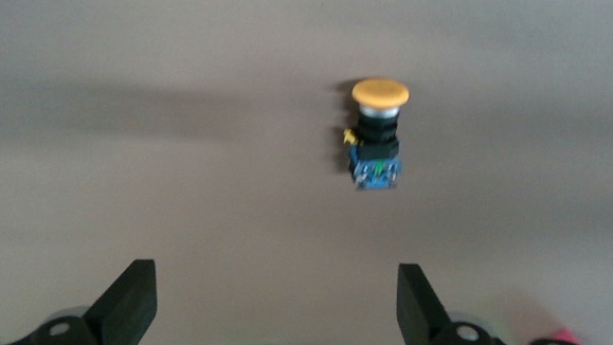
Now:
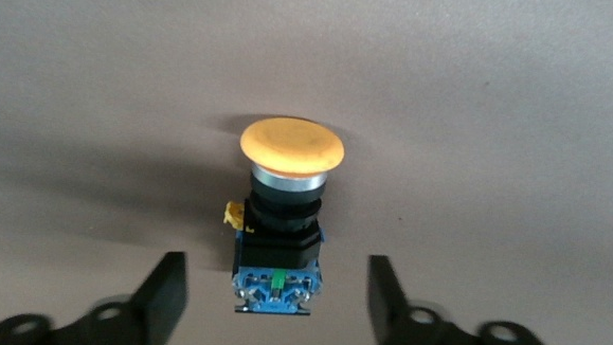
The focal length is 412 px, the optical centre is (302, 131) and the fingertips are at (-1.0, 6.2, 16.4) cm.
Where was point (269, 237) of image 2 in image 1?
[371, 144]
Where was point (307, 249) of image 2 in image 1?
[392, 149]
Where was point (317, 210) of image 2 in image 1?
[395, 127]
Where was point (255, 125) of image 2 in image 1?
[358, 84]
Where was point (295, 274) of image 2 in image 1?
[387, 164]
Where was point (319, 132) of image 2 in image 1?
[394, 85]
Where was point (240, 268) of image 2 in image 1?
[357, 163]
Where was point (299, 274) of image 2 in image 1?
[389, 164]
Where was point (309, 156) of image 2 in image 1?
[390, 97]
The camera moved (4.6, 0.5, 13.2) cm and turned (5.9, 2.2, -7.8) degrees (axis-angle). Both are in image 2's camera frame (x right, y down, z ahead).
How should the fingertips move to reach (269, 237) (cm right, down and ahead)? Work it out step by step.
Same point in image 1: (371, 144)
Lens distortion: small
Corrected for the turn = (371, 144) rotated by (-5.9, -2.2, 7.8) degrees = (350, 195)
Shift in x = 350 − 269 = 81 px
Pixels from centre = 350 − 302 = 48 px
Depth = (focal length × move right − pixels from centre × move ahead) / shift = (412 × 4.6 − 48 × 13.2) / 81 = (1895.2 − 633.6) / 81 = 1261.6 / 81 = 15.6 cm
Right of the camera = (x − centre x) × depth / focal length = (269 − 302) × 15.6 / 412 = -1.2 cm
Down from the camera = (y − centre y) × depth / focal length = (237 − 131) × 15.6 / 412 = 4.0 cm
Offset = (right, down, depth) − fingertips = (-1.2, 4.0, 15.6) − (-1.0, 6.2, 16.4) = (-0.2, -2.2, -0.8) cm
Is that point where the fingertips would close? no
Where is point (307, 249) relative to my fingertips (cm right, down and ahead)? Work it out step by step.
Same point in image 1: (392, 149)
Lens distortion: small
Corrected for the turn = (392, 149) rotated by (-5.9, -2.2, 7.8) degrees = (370, 203)
Shift in x = 370 − 307 = 63 px
Pixels from centre = 370 − 302 = 68 px
Depth = (focal length × move right − pixels from centre × move ahead) / shift = (412 × 4.6 − 68 × 13.2) / 63 = (1895.2 − 897.6) / 63 = 997.6 / 63 = 15.8 cm
Right of the camera = (x − centre x) × depth / focal length = (307 − 302) × 15.8 / 412 = 0.2 cm
Down from the camera = (y − centre y) × depth / focal length = (249 − 131) × 15.8 / 412 = 4.5 cm
Offset = (right, down, depth) − fingertips = (0.2, 4.5, 15.8) − (-1.0, 6.2, 16.4) = (1.2, -1.7, -0.6) cm
Is that point where the fingertips would close? maybe
